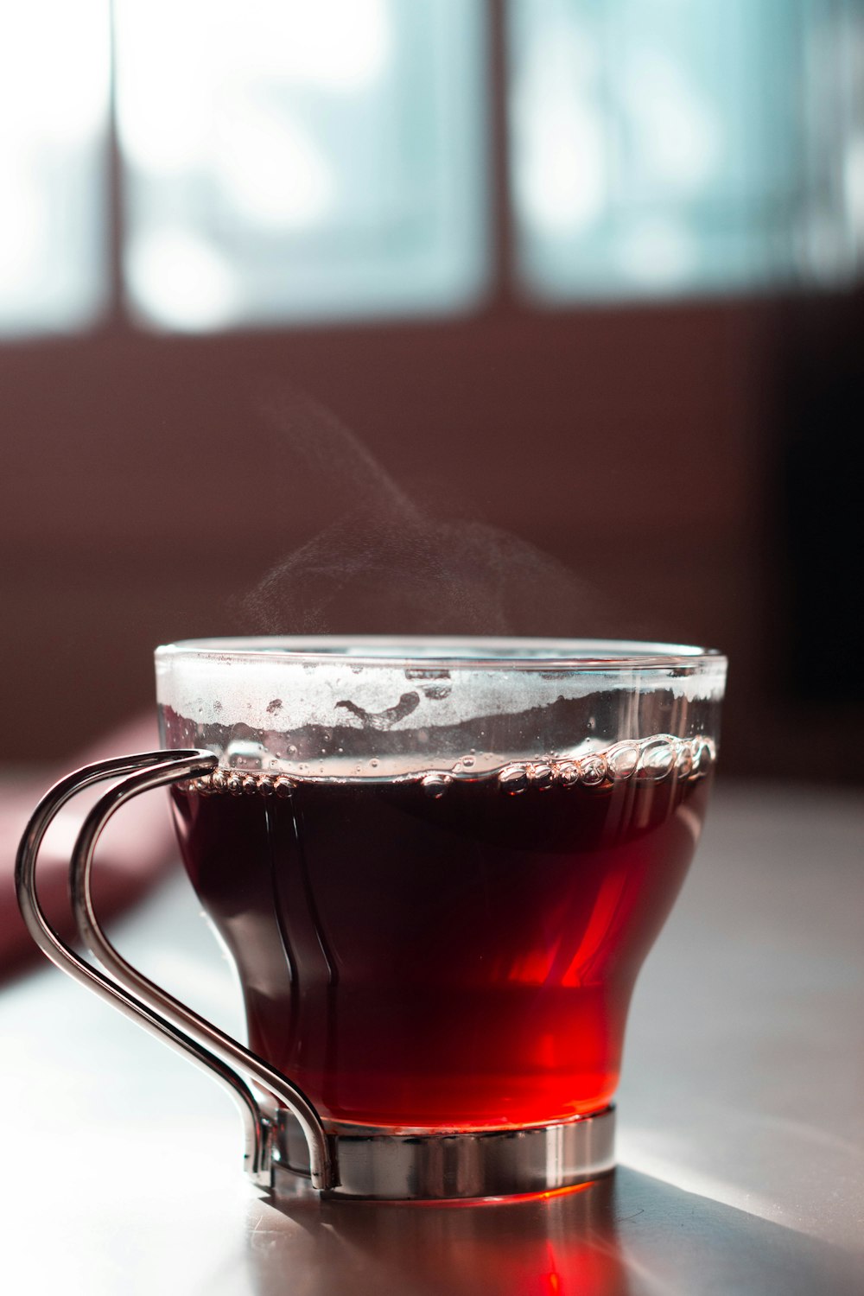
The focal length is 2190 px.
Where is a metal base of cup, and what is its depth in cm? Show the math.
Location: (451, 1161)
Opposite edges: (272, 1172), (612, 1153)
Size in pixels = sqrt((612 - 272)^2 + (1172 - 1153)^2) = 341 px
Real size: about 5.0 cm
Distance from the camera = focal length * real size / size in pixels = 2190 * 5.0 / 341 = 32.1 cm
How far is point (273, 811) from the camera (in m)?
0.325
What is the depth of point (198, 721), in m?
0.333
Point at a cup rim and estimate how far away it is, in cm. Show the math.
Location: (447, 651)
Opposite edges: (160, 647), (723, 658)
Size in pixels = sqrt((723 - 160)^2 + (658 - 647)^2) = 563 px
Real size: about 9.5 cm
Distance from the camera = focal length * real size / size in pixels = 2190 * 9.5 / 563 = 37.0 cm
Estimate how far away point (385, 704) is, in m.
0.322
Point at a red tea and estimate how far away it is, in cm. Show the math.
Location: (441, 935)
Opposite edges: (220, 930), (656, 935)
Size in pixels = sqrt((656 - 220)^2 + (935 - 930)^2) = 436 px
Real size: about 6.5 cm
Distance from the camera = focal length * real size / size in pixels = 2190 * 6.5 / 436 = 32.6 cm
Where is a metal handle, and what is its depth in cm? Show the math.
Location: (140, 987)
Opposite edges: (54, 784), (323, 1189)
Size in pixels = sqrt((323 - 54)^2 + (1189 - 784)^2) = 486 px
Real size: about 6.9 cm
Distance from the camera = focal length * real size / size in pixels = 2190 * 6.9 / 486 = 31.1 cm
